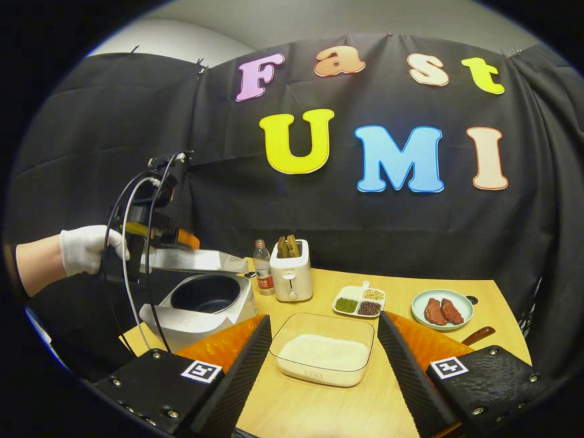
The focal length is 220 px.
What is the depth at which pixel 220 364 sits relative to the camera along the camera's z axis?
79 millimetres

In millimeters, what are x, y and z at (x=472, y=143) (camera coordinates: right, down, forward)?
(683, -352, 570)

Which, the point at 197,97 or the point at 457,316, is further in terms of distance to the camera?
the point at 197,97

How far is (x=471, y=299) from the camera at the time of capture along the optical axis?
0.463m

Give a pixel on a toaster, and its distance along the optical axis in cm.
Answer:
[292,277], 61.5 cm

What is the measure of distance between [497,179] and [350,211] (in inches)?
25.47

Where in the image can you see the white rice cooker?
(197, 313)

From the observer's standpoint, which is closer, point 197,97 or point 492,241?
point 492,241

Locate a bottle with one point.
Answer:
(262, 277)

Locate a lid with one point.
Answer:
(194, 260)

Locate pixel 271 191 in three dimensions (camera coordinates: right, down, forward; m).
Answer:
(-0.089, -0.136, 0.919)

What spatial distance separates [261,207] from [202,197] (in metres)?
0.357

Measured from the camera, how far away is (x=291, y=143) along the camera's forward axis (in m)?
0.850

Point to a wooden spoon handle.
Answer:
[481, 335]

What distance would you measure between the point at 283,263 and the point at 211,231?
61.3 cm

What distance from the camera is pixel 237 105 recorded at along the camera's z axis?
2.943 feet

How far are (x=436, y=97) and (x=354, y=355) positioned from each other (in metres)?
1.049

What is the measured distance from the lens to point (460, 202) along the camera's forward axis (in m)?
0.635

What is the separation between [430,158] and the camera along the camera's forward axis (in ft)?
2.178

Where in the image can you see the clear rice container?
(324, 350)

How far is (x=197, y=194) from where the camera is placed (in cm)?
106.8

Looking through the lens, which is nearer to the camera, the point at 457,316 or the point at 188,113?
the point at 457,316

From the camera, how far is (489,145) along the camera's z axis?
1.740ft
